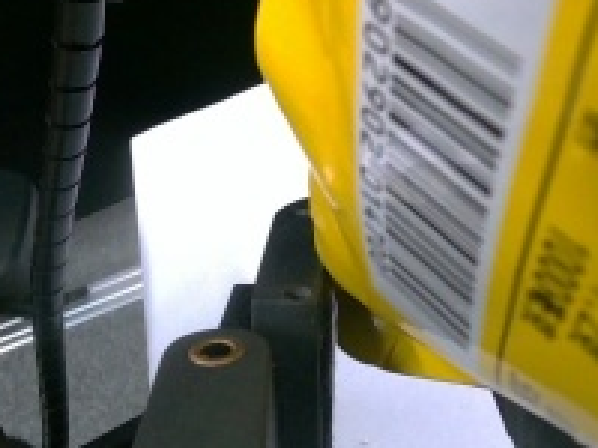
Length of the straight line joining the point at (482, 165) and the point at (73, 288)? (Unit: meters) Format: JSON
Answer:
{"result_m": 1.331}
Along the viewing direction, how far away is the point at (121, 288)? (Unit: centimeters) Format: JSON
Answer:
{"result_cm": 126.2}
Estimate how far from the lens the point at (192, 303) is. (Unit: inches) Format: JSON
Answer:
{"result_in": 11.5}
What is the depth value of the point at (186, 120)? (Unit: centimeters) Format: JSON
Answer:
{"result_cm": 39.4}
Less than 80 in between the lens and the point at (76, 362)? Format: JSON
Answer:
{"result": true}
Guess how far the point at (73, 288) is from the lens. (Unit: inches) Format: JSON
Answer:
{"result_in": 51.3}
